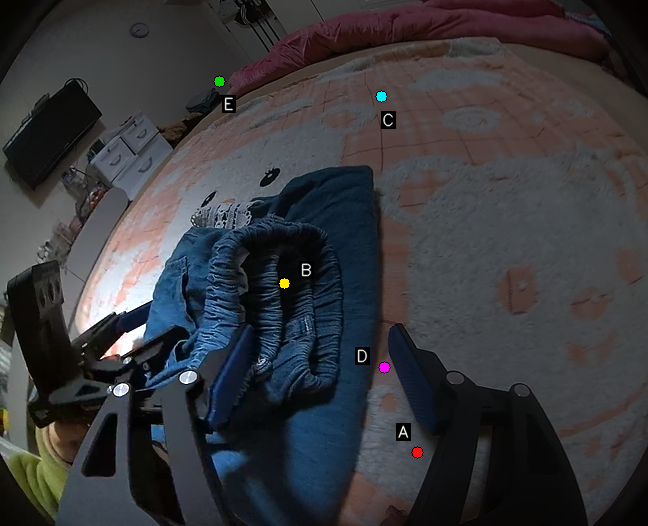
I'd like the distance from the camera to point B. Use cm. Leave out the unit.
12.6
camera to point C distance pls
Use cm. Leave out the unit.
27.3
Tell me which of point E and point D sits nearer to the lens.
point D
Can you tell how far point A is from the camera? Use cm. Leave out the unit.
7.7
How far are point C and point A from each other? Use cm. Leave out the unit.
36.9
